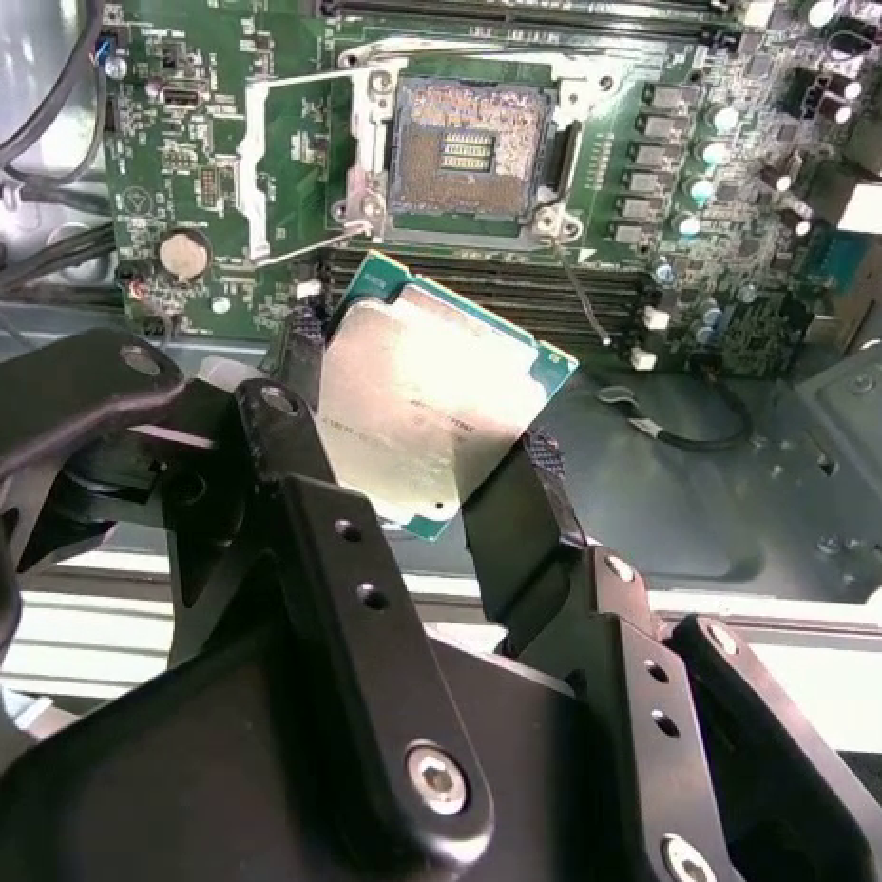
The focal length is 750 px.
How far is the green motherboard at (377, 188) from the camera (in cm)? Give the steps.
Actual span ≈ 28.6 cm
Edges: (111, 188), (863, 188)
Span in pixels = 863 − 111 = 752 px
Distance from the camera = focal length × actual span / span in pixels = 750 × 28.6 / 752 = 28.5 cm
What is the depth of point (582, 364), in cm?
34.4
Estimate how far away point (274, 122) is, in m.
0.289
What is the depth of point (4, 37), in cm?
28.6
